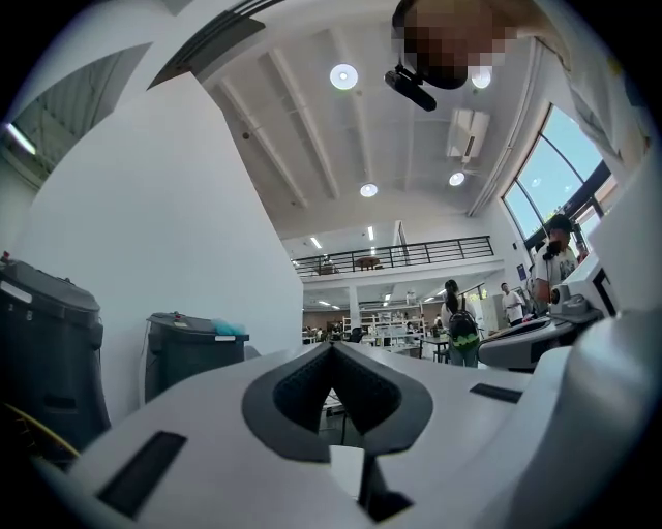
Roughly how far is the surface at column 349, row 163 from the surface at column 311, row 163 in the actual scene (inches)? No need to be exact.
50 inches
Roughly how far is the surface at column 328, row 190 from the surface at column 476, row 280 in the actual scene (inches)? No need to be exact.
270 inches
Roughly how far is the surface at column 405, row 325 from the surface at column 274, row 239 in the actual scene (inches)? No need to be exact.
166 inches
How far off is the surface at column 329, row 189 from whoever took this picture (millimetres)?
5677 millimetres
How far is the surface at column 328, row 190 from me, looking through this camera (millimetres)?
5720 millimetres
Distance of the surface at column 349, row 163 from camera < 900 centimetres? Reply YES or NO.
YES
